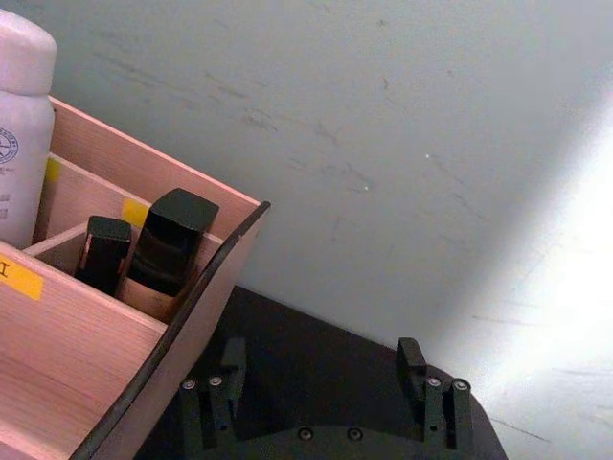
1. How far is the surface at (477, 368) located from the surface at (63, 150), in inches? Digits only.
18.8
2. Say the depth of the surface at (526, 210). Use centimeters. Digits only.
36.7
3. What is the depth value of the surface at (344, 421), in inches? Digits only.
12.8
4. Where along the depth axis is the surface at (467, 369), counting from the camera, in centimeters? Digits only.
45.1
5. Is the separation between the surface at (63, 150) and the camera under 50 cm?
yes
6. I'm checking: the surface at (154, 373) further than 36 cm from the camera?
no
